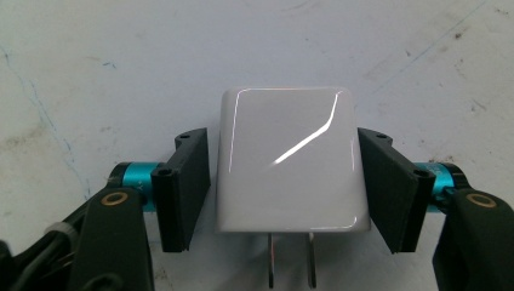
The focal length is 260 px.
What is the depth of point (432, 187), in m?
0.063
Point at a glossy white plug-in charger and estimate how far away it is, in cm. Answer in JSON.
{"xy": [291, 190], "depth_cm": 7.1}
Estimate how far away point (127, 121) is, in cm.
11.8
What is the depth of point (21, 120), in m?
0.118
